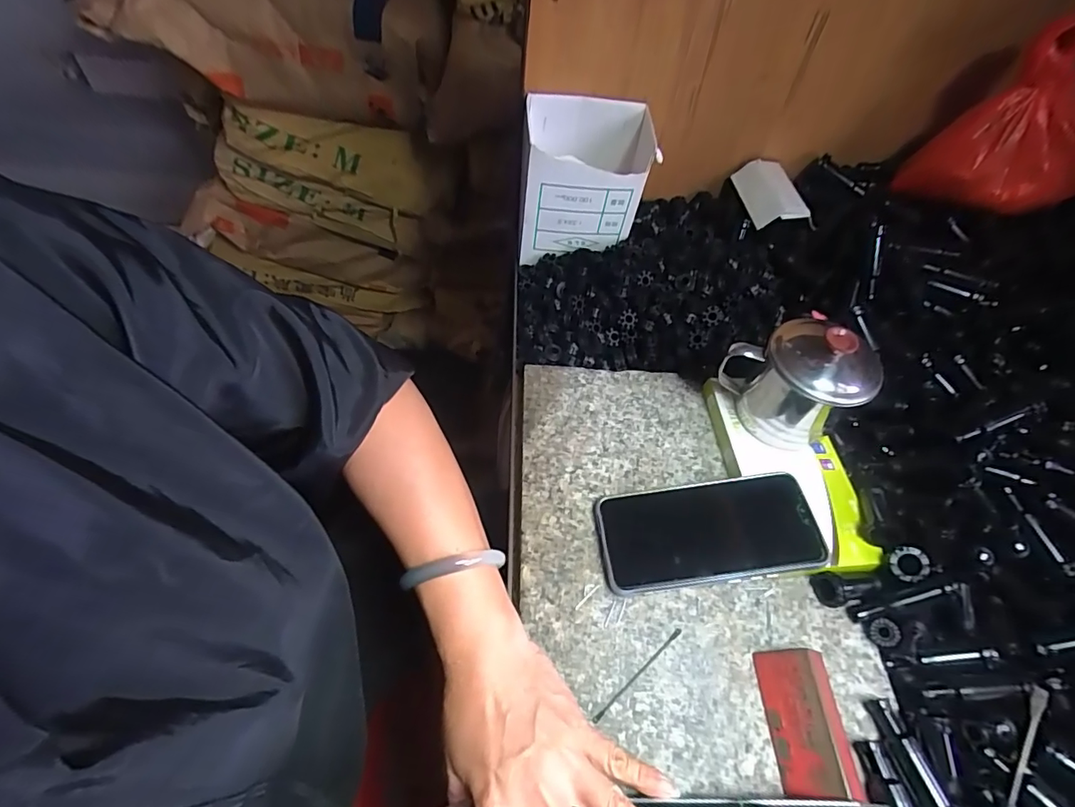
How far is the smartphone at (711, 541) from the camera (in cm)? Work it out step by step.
Edges: (599, 550), (815, 520)
Real span across the line of sight ≈ 16.5 cm
Span in pixels = √((815 - 599)² + (550 - 520)²) = 218 px
Focal length ≈ 490 px
Distance = focal length · real span / span in pixels = 490 · 16.5 / 218 = 37.1 cm
